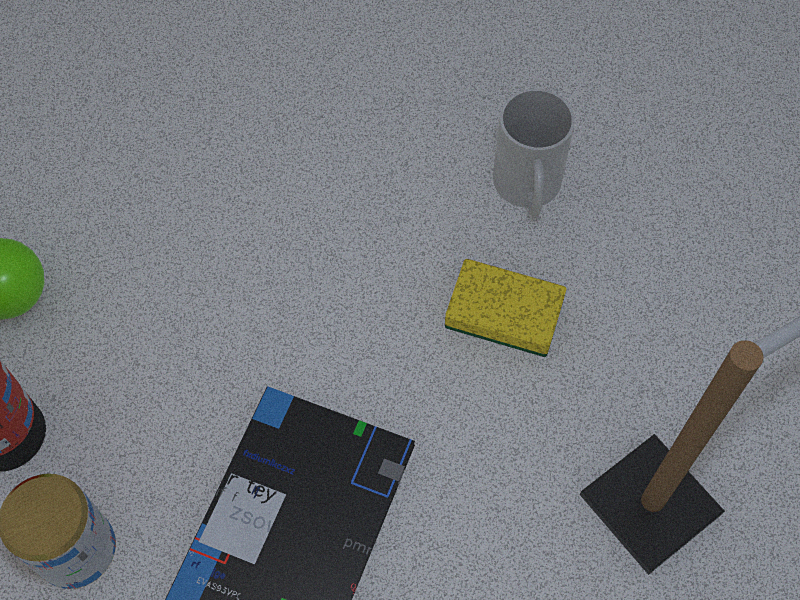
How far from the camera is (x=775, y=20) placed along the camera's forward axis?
51.83 inches

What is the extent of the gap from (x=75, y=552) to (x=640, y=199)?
658mm

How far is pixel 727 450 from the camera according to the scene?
1.090 meters

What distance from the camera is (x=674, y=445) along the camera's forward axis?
92.1 cm

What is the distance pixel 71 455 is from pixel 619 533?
513 millimetres

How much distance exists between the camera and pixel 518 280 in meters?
1.140

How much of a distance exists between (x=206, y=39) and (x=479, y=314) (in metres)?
0.467

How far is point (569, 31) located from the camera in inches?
51.65

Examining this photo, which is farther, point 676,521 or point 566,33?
point 566,33

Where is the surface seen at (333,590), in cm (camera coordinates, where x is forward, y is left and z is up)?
(102.4, 5.9, -25.6)

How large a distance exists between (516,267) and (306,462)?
0.294 metres

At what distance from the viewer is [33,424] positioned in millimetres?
1069

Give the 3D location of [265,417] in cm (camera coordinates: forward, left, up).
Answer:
(109.7, 12.7, -11.1)

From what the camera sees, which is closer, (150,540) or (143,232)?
(150,540)

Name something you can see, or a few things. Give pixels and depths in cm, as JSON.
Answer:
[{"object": "mug", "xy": [528, 164], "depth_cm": 113.7}]

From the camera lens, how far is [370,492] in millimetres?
1063

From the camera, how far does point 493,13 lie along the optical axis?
1.324 meters

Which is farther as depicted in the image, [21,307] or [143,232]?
[143,232]
